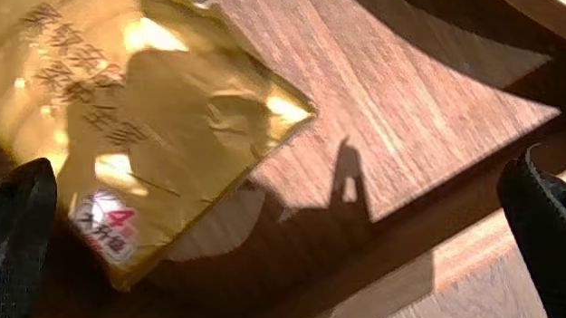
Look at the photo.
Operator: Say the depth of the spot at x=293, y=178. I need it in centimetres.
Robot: 25.7 cm
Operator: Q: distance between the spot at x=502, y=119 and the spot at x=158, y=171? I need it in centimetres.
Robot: 14.5 cm
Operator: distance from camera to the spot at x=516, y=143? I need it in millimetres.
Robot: 250 mm
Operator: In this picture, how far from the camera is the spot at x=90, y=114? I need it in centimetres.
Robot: 19.3 cm
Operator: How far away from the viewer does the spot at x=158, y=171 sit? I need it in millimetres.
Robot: 199 mm
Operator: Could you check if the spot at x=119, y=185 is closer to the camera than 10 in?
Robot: yes
